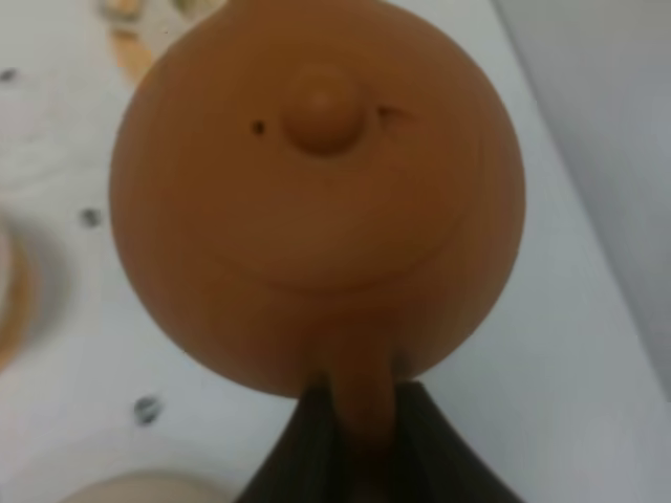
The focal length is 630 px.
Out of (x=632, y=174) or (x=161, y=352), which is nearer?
(x=161, y=352)

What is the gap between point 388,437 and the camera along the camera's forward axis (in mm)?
100

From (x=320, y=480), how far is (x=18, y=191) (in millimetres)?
203

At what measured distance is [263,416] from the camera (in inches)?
10.37

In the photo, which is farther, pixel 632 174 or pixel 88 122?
pixel 632 174

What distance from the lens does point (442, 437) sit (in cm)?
9.4

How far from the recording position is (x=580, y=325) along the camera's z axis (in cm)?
36.1

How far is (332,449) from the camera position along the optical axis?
9.5 cm

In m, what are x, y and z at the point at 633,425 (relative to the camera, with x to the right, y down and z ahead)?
(0.170, 0.096, 0.361)

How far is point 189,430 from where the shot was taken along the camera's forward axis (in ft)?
0.815

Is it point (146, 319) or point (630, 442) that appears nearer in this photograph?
point (146, 319)

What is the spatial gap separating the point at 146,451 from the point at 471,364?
0.531ft

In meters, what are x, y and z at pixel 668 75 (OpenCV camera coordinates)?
(0.192, -0.103, 0.365)

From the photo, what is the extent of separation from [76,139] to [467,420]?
0.218 meters

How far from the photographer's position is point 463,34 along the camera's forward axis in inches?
14.82

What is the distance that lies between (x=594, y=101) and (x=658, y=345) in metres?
0.157

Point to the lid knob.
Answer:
[322, 116]

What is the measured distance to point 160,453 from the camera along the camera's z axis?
24.2 cm
